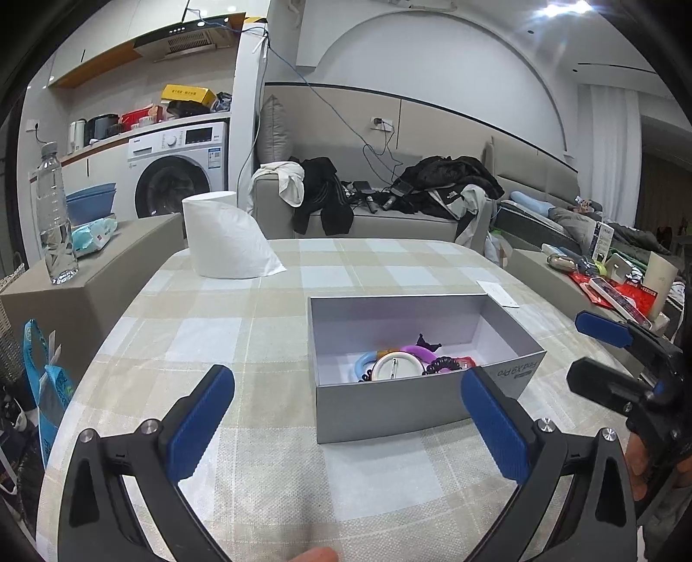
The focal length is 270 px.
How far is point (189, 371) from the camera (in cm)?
20.7
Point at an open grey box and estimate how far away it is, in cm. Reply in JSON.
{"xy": [389, 411], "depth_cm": 15.5}
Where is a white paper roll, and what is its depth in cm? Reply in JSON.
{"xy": [221, 236], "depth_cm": 35.0}
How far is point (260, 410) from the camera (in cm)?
18.5
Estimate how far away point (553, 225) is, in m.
1.445
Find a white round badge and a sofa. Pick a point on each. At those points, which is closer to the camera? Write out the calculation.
White round badge: at (396, 368), depth ≈ 19.7 cm
Sofa: at (368, 225), depth ≈ 125.1 cm
Depths: 19.7 < 125.1
Closer to the camera: white round badge
